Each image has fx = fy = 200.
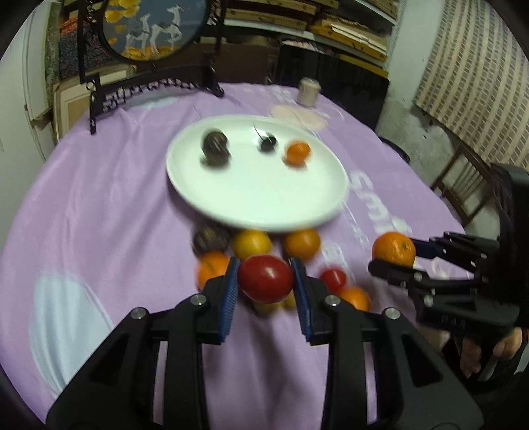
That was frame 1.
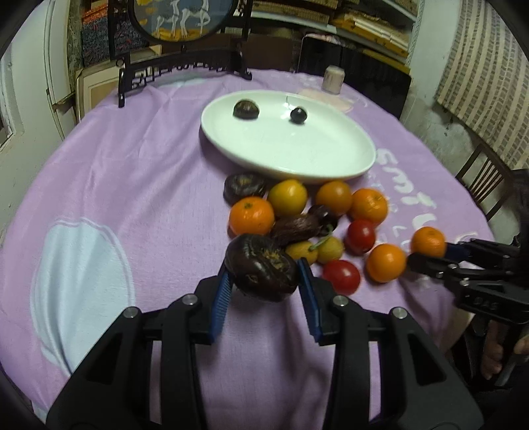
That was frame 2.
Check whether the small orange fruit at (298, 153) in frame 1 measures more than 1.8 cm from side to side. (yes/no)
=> yes
